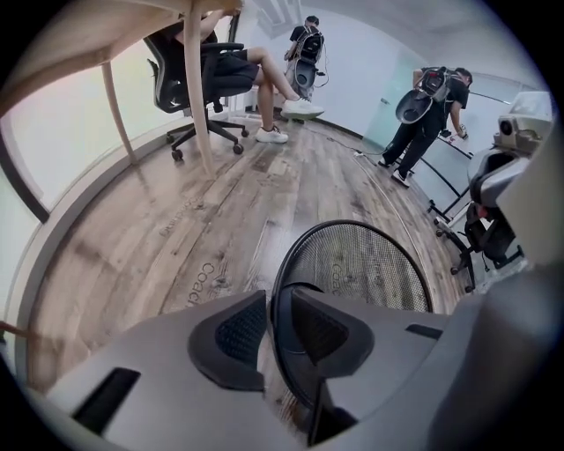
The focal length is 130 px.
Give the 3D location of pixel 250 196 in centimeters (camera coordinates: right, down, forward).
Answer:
(-12.1, -12.4, 55.5)

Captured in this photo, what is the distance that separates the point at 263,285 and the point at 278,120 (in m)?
2.311

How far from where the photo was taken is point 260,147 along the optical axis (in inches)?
35.97

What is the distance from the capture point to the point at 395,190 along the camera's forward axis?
103.5cm

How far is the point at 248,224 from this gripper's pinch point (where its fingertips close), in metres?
0.380

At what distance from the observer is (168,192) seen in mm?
480

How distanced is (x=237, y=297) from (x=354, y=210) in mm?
728

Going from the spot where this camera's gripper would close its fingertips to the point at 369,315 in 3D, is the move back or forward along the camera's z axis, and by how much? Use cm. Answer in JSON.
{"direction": "back", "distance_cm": 6.2}

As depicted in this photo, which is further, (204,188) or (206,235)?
(204,188)

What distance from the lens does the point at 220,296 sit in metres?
0.307

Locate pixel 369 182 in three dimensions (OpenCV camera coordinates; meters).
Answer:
(0.756, -0.360, 0.954)

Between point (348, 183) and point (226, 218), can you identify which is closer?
point (226, 218)

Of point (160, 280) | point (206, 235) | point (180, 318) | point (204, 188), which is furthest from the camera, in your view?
point (204, 188)

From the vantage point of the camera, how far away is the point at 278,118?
6.104 ft

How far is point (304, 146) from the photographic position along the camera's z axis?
1.124 m

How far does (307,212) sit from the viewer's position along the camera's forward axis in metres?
0.565

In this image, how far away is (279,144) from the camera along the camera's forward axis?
1.036 metres

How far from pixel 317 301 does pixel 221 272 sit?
0.342 metres

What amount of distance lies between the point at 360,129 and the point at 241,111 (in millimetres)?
2481

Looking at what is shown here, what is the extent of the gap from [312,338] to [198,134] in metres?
0.626

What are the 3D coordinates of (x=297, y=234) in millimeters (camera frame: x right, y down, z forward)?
(67, 33, 481)

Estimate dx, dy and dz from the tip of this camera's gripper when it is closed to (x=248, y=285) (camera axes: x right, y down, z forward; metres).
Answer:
(-0.093, 0.112, 0.231)

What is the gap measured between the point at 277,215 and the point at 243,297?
1.468ft

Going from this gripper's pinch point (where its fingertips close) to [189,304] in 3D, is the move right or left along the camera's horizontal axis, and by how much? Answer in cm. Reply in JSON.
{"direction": "left", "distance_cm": 23.7}

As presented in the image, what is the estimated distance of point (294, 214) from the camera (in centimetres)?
54.4

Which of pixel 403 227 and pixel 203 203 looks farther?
pixel 403 227

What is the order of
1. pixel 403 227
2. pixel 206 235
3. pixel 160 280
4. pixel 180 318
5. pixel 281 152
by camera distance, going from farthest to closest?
pixel 281 152, pixel 403 227, pixel 206 235, pixel 160 280, pixel 180 318
